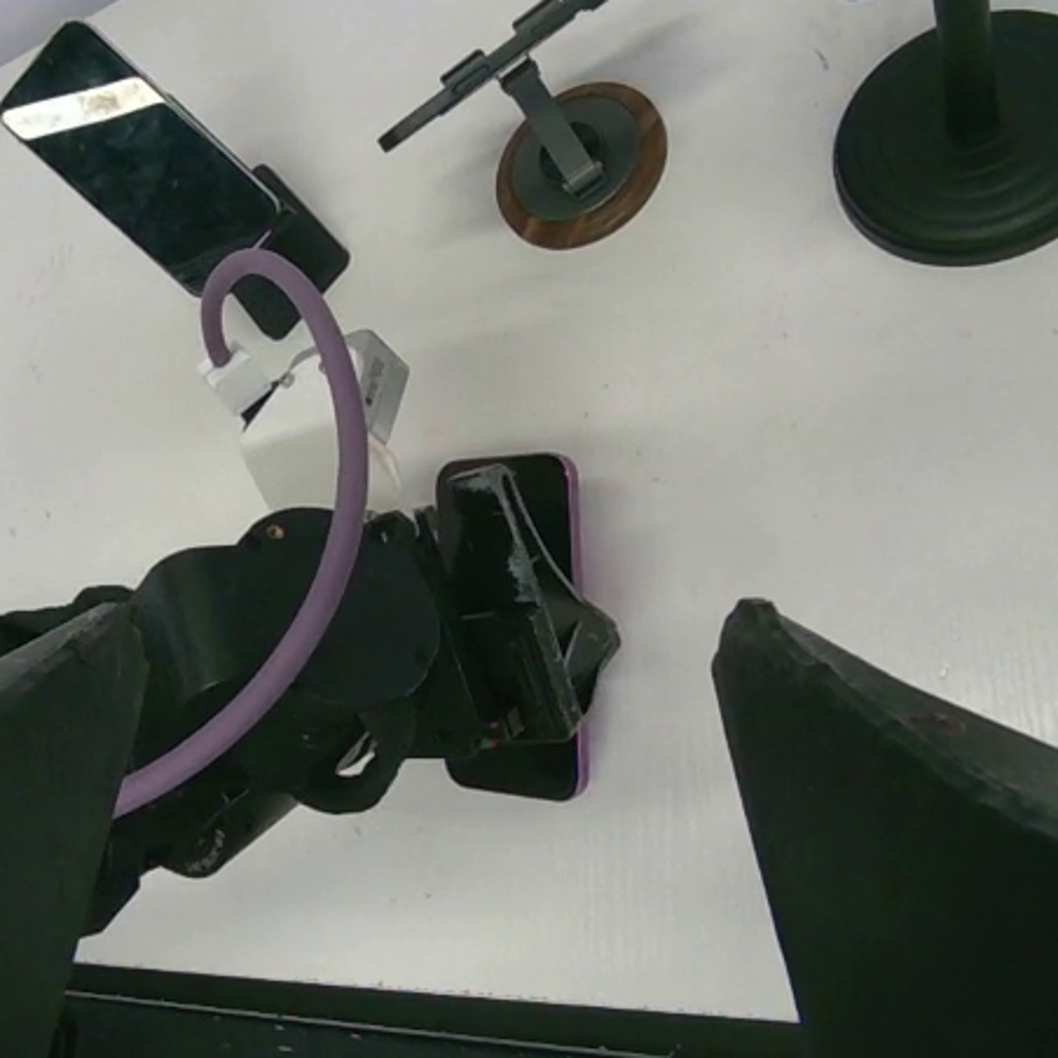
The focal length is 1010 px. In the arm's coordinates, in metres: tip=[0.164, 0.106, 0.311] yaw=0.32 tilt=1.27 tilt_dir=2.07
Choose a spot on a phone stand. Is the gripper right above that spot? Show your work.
Phone stand: at (988, 127)
Spot straight below the gripper: (834, 767)
Gap right in the picture ≈ 0.097 m
Gap up in the picture ≈ 0.247 m
Picture right, in the arm's axes = (cos(yaw), sin(yaw)) = (cos(0.32), sin(0.32)) = (0.949, 0.315)
Picture up, in the arm's axes = (-sin(yaw), cos(yaw)) = (-0.315, 0.949)
Move = gap right × picture right + gap up × picture up = 0.097 × (0.949, 0.315) + 0.247 × (-0.315, 0.949) = (0.014, 0.265) m
Target = tip + move = (0.164, 0.106) + (0.014, 0.265) = (0.178, 0.371) m
Distance to move = √(0.014² + 0.265²) = 0.265 m
Lined up (within 0.02 m)? 0.265 ≥ 0.02, so no
